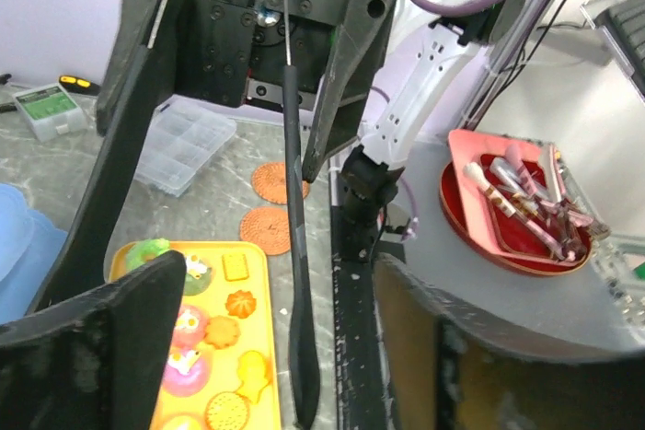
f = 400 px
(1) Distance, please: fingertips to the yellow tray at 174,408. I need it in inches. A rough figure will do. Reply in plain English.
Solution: Distance is 16 inches.
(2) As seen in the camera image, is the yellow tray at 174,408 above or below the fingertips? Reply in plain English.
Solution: In the camera image, the yellow tray at 174,408 is below the fingertips.
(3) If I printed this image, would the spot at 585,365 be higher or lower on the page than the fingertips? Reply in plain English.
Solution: In the image, the spot at 585,365 appears lower than the fingertips.
